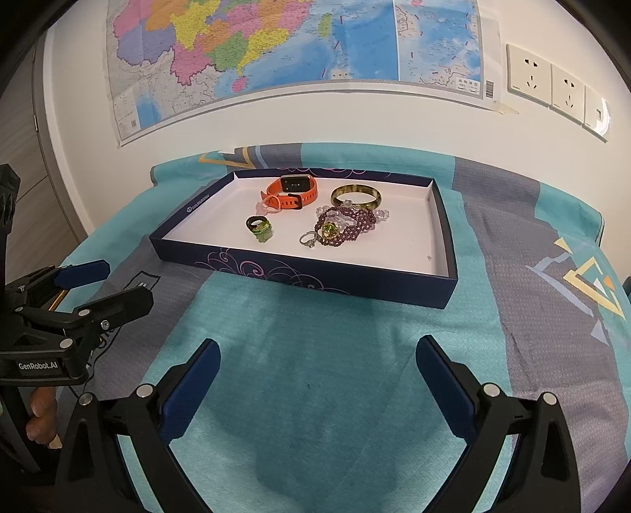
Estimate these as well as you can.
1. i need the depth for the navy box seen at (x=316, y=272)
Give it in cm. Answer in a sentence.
From the viewpoint of this photo, the navy box seen at (x=316, y=272) is 17.4 cm away.
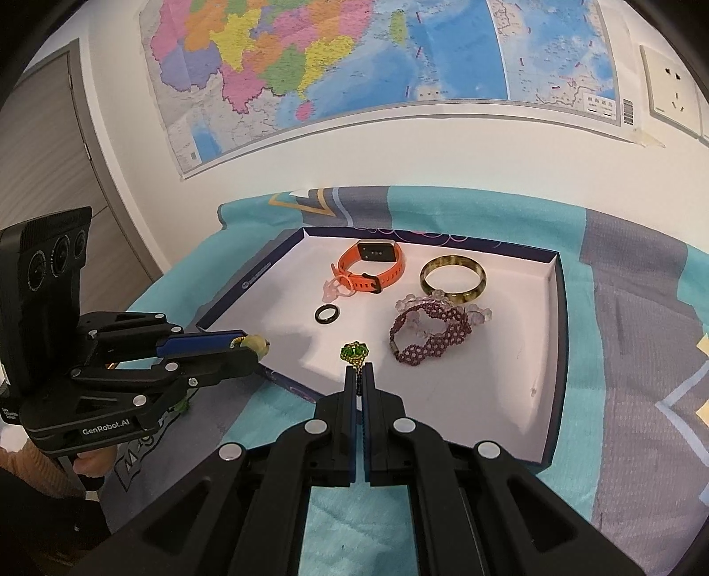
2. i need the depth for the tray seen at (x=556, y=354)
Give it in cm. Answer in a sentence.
From the viewpoint of this photo, the tray seen at (x=556, y=354) is 14.5 cm away.
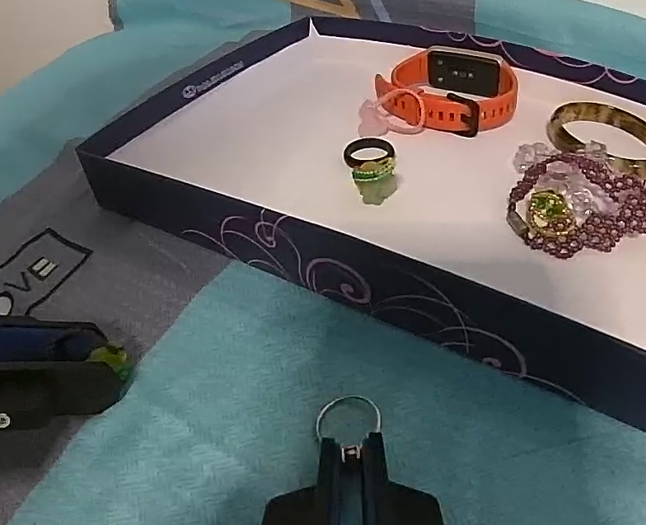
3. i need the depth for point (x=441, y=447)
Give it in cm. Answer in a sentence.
From the viewpoint of this photo, point (x=441, y=447) is 12.3 cm away.
